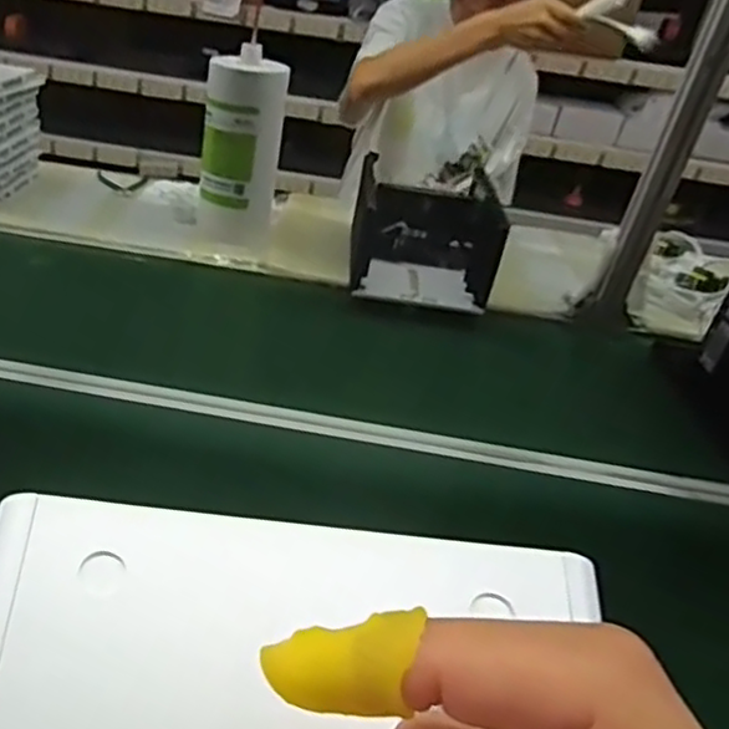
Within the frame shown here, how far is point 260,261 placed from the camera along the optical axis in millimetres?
1329

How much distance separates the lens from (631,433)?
4.440 ft

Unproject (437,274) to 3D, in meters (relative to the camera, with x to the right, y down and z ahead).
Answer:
(0.113, -0.146, 1.424)

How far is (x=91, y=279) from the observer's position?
4.165 feet

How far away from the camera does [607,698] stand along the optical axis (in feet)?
0.321

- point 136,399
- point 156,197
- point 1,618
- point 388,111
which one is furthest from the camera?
point 388,111

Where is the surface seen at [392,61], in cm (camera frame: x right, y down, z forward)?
(3.5, -51.7, 150.9)

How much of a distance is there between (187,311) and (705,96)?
77.7cm

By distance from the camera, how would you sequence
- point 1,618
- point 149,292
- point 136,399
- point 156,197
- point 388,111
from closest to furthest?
point 1,618 → point 136,399 → point 149,292 → point 156,197 → point 388,111

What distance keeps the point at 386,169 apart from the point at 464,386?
0.640m

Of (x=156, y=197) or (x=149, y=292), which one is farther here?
(x=156, y=197)

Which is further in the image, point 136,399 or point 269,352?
point 269,352

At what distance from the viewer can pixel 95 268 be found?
127.0cm

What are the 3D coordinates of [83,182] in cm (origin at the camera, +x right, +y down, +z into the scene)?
(-54.5, -35.1, 153.3)

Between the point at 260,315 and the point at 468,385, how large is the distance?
1.196 feet

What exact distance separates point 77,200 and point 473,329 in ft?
2.460

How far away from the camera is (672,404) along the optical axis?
1.324 meters

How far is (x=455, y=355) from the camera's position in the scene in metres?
1.363

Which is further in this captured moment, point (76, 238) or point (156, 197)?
point (156, 197)

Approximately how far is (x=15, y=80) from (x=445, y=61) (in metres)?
0.740

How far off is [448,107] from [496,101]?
133mm

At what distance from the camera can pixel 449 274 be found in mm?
1457

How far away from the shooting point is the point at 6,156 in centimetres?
136.6
